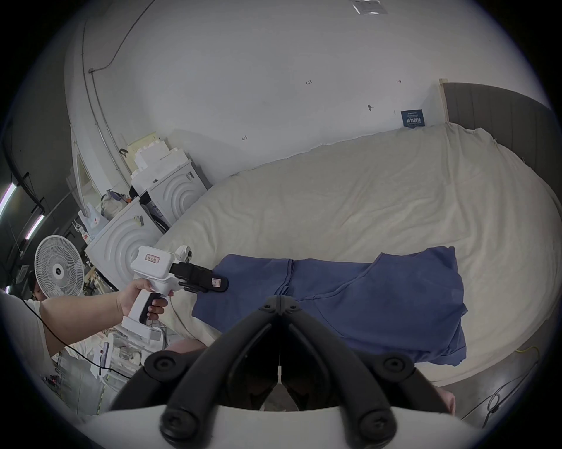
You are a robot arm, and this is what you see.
Check whether the distance from the camera to point [221, 167] is below 300 centimeters.
yes
Pick the farther one: point [289, 129] or point [358, 184].
point [289, 129]
hey which is further back, point [379, 100] or point [215, 233]
point [379, 100]
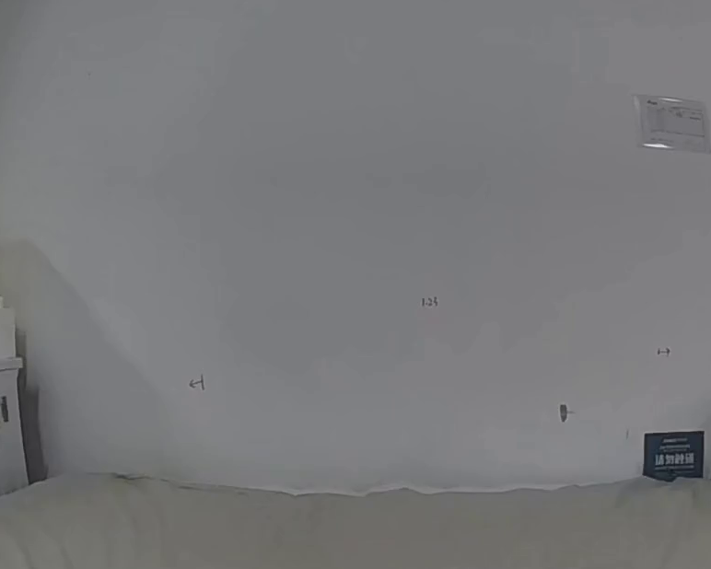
Check whether the distance from the camera to point [285, 474] is below 230 centimeters.
yes
Pick the farther one: point [460, 479] or point [175, 292].
point [175, 292]
hey which is further back, point [637, 412] or point [128, 332]
point [128, 332]
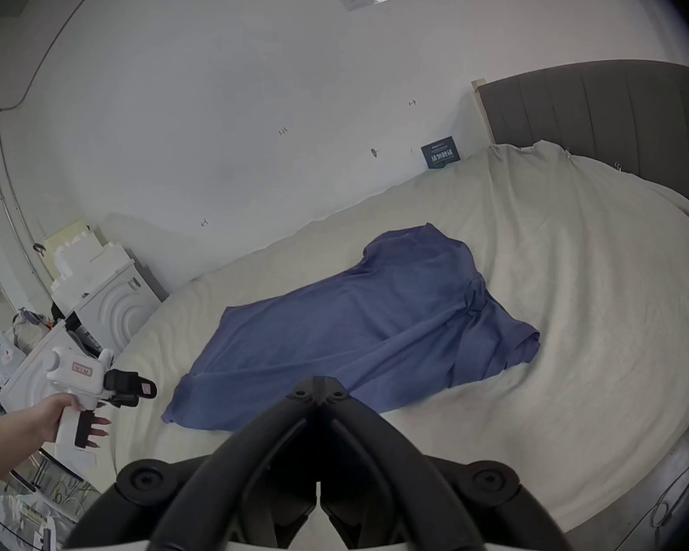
Check whether the distance from the camera to point [287, 414] is below 17 centimeters.
yes
